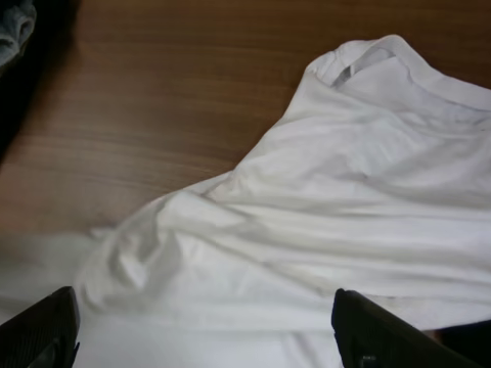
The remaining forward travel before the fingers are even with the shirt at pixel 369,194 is 19 cm.
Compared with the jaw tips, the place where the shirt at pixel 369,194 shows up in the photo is higher.
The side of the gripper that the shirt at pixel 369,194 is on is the right.
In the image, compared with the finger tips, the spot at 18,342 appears lower.
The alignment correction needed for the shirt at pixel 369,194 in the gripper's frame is 14 cm right and 6 cm down.
